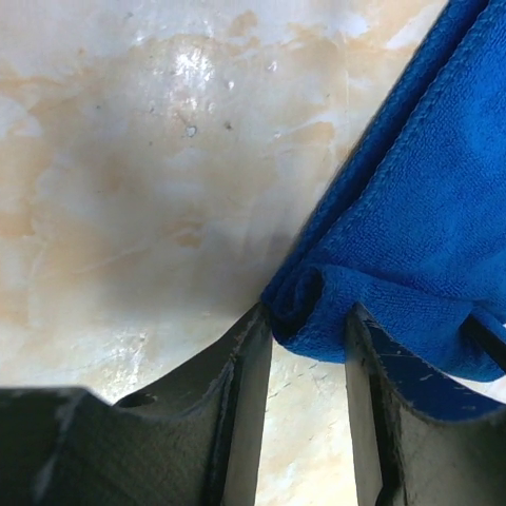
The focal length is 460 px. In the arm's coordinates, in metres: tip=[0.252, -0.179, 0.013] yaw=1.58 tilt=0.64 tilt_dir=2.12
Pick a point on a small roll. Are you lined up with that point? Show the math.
Small roll: pixel (324, 311)
Spot straight below the gripper: (303, 312)
Error right in the picture ~ 0.004 m
Error up in the picture ~ 0.002 m
Picture right, in the arm's axes = (cos(yaw), sin(yaw)) = (cos(1.58), sin(1.58)) = (-0.009, 1.000)
Picture up, in the arm's axes = (-sin(yaw), cos(yaw)) = (-1.000, -0.009)
Move = error right * picture right + error up * picture up = 0.004 * (-0.009, 1.000) + 0.002 * (-1.000, -0.009) = (-0.002, 0.004) m
Target = tip + move = (0.252, -0.179) + (-0.002, 0.004) = (0.250, -0.175) m
Length of the move = sqrt((-0.002)**2 + 0.004**2) = 0.004 m
Lined up (within 0.02 m)? 0.004 < 0.02, so yes
